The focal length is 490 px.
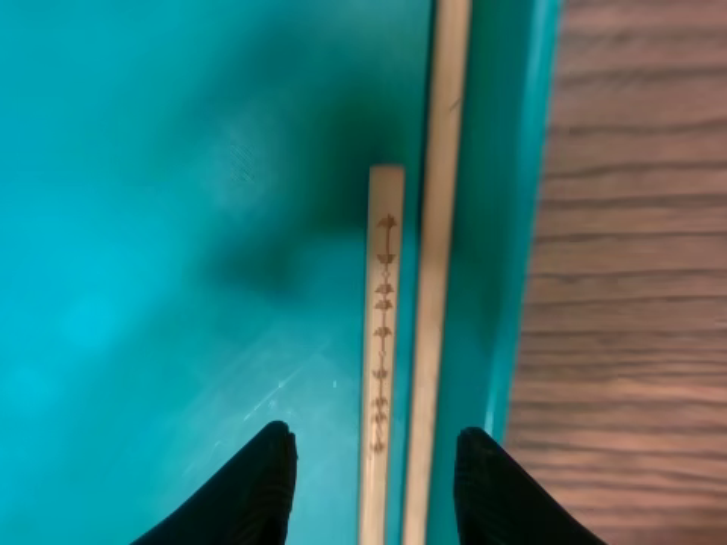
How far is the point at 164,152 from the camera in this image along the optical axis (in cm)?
10.8

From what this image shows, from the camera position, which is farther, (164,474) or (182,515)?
(164,474)

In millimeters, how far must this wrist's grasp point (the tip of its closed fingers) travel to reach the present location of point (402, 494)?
53

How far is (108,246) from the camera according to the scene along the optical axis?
0.115 meters

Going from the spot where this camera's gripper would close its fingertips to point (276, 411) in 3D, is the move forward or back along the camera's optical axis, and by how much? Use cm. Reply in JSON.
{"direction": "forward", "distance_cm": 3.5}

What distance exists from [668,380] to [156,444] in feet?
0.465

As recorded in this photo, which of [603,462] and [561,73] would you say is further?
[603,462]

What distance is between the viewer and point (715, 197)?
119mm

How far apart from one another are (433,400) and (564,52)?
87mm

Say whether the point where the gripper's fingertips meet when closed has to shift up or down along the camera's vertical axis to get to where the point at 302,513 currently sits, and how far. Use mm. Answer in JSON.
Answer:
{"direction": "down", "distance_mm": 35}

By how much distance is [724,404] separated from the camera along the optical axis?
5.43 inches

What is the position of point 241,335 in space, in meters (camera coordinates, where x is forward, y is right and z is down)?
(0.123, -0.030, 0.016)

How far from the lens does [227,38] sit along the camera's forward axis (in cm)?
10.1

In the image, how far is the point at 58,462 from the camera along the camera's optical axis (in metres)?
0.133

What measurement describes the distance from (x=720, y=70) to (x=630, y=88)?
0.021 m

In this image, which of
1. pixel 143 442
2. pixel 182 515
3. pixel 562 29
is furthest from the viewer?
pixel 143 442

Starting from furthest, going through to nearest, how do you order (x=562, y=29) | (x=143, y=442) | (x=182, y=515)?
(x=143, y=442), (x=562, y=29), (x=182, y=515)

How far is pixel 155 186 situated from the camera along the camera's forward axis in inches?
4.36

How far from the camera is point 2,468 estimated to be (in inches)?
5.24

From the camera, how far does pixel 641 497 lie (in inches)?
5.81

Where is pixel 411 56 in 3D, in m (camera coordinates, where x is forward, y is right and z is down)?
(0.104, 0.010, -0.046)

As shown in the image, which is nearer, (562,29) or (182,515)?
(182,515)

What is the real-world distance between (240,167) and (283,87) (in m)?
0.020

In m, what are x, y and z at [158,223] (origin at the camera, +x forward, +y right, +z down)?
(0.113, -0.047, -0.011)

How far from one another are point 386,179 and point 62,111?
7.1 cm

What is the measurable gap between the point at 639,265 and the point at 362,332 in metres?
0.073

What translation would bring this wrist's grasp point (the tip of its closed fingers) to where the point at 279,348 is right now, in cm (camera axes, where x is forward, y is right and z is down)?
(2.9, -2.3, -1.5)
